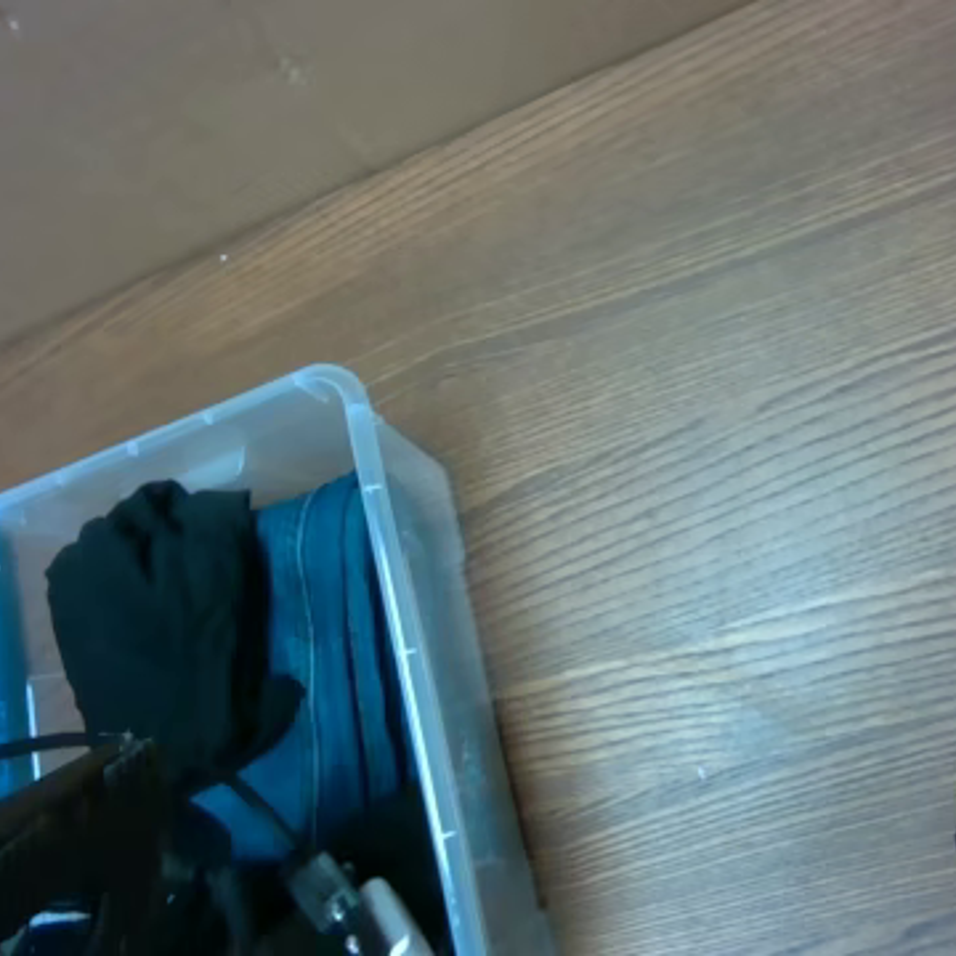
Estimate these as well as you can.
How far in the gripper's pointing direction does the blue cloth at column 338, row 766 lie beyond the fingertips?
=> 27.8 centimeters
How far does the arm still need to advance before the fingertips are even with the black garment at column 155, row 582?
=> 32.2 centimeters
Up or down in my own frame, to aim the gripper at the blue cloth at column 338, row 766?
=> down
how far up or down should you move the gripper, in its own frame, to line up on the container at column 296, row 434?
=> down by 10.4 centimeters
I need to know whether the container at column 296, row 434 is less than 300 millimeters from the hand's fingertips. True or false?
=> false
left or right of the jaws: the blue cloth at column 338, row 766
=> left
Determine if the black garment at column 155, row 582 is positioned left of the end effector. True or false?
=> true
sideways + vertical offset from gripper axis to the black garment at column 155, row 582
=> left by 22.2 centimeters, down by 17.3 centimeters
